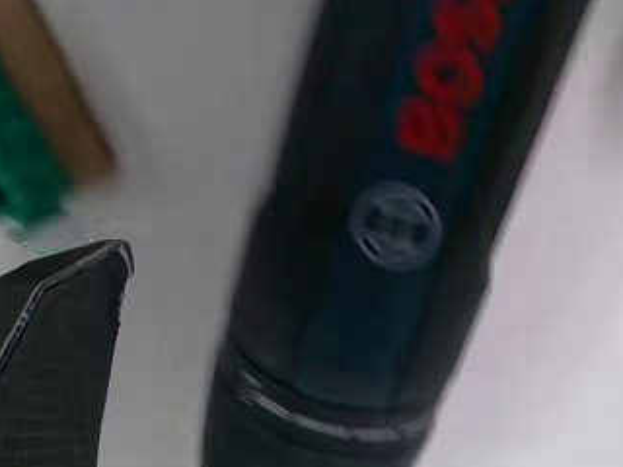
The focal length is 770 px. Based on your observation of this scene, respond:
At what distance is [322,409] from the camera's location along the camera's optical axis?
0.106m

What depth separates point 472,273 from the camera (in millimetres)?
105

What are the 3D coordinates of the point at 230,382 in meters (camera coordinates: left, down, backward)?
(0.011, 0.021, -0.108)

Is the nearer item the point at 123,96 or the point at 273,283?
the point at 273,283

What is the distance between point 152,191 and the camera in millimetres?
145

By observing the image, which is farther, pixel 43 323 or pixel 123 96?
pixel 123 96

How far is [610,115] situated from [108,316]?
85 mm

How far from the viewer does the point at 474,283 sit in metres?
0.107

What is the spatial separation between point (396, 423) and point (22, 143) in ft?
0.260

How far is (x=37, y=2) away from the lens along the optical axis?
0.456ft

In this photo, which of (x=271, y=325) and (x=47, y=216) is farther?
(x=47, y=216)

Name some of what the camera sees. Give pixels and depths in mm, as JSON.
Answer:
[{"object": "electric screwdriver", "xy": [466, 121], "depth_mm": 93}]

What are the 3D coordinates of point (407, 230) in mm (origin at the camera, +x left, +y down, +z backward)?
(-12, 0, -99)

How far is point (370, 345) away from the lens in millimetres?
107

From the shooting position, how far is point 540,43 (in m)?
0.091

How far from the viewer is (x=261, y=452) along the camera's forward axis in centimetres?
11.3
